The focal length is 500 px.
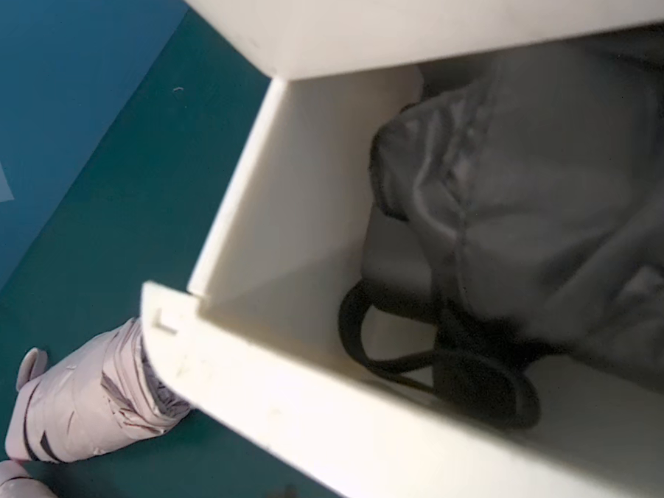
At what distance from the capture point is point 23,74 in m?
0.508

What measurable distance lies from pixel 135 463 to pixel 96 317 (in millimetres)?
129

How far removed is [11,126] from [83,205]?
0.125 m

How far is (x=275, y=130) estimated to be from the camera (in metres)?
0.107

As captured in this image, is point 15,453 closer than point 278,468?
No

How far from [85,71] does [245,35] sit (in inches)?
20.52

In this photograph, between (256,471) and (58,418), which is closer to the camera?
(256,471)

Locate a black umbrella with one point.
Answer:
(561, 224)

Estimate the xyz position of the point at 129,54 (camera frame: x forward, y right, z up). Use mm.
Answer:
(557, -223, 202)

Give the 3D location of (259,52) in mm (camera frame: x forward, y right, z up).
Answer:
(103, -15, 38)

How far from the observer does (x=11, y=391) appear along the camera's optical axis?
0.416 meters

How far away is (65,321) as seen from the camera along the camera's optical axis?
41.2 cm

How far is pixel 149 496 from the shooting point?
11.27 inches

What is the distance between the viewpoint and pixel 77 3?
1.691ft

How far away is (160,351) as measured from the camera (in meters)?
0.107

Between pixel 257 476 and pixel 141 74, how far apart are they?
46.5 cm

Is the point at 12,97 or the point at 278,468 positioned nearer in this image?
the point at 278,468

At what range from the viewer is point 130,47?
1.823 ft
